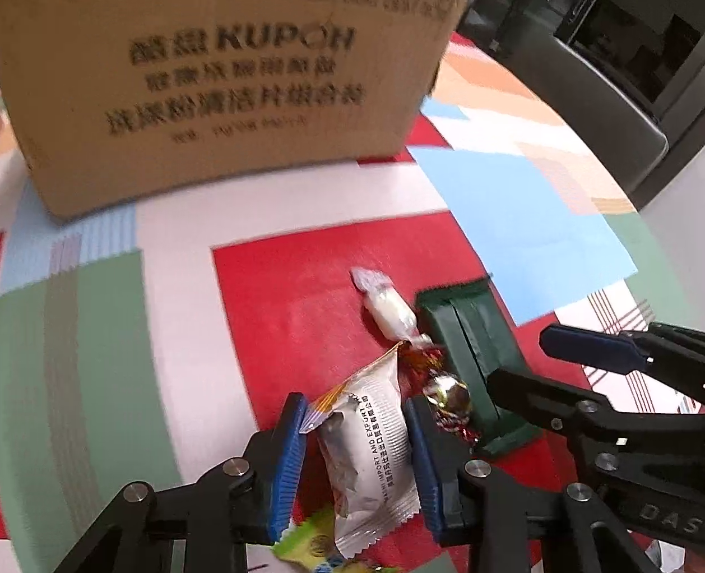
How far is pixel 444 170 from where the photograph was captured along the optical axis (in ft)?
0.80

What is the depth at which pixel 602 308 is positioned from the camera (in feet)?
0.71

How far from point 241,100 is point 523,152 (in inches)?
11.20

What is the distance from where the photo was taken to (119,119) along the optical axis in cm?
11.9

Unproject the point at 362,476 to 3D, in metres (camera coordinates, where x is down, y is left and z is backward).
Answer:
(0.060, -0.003, -0.098)

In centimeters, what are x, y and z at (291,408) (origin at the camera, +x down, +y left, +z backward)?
(4.2, 2.1, -11.3)

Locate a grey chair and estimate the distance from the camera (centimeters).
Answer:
(601,98), 44.6 centimeters

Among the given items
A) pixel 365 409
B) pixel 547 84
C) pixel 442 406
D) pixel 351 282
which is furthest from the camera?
pixel 547 84

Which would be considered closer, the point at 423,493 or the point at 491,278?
the point at 423,493

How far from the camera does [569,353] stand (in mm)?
147

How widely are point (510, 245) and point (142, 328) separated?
0.23 metres

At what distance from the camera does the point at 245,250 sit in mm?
169

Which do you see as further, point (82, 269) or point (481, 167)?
point (481, 167)

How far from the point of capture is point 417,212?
8.34 inches

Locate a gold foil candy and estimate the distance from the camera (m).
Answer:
(446, 393), 0.135 m

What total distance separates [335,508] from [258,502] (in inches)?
1.97

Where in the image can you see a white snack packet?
(366, 451)

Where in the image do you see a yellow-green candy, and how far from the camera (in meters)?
(343, 563), 0.094 meters

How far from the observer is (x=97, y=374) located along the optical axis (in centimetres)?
11.9

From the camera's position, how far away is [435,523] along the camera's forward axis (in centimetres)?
6.6

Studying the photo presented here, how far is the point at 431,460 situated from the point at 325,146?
0.582ft
